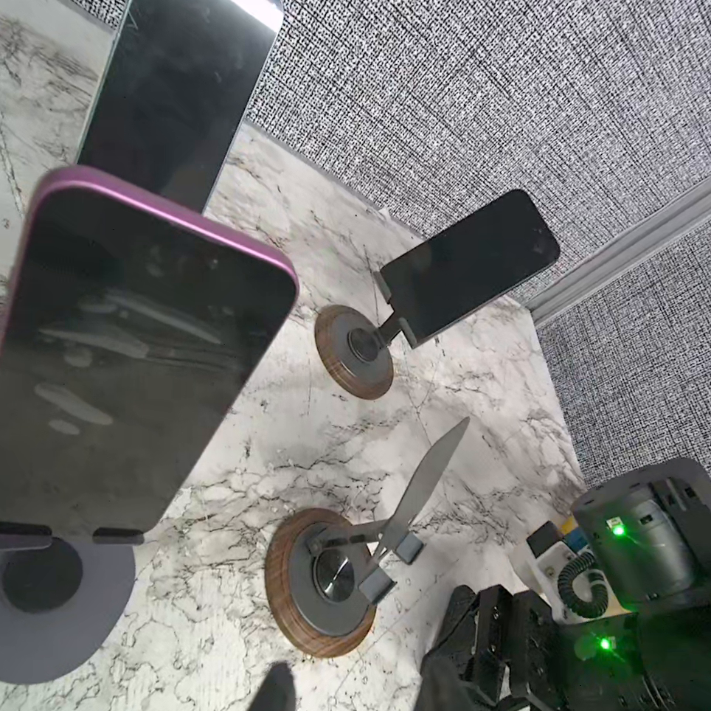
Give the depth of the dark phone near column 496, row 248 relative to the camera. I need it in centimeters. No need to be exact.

It's 41 cm away.

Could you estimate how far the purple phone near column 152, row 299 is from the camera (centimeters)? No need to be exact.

Its depth is about 14 cm.

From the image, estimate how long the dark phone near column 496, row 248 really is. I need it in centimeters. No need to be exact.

14 cm or so.

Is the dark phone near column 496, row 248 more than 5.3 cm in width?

yes

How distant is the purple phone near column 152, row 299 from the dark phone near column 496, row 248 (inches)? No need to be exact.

Approximately 13 in.

